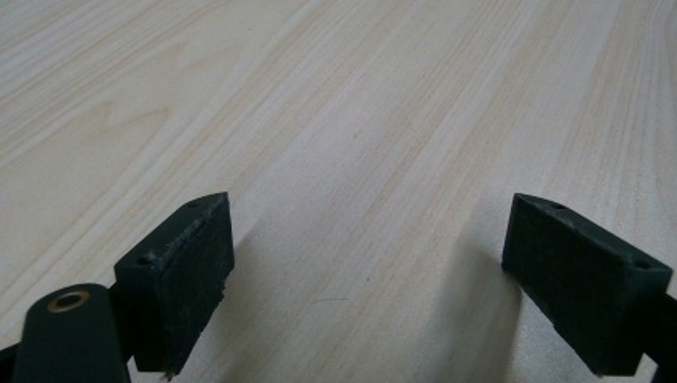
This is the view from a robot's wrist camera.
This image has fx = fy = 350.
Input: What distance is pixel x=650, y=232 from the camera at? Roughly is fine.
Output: 4 in
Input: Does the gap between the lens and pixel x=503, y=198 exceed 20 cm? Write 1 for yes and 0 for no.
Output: 0
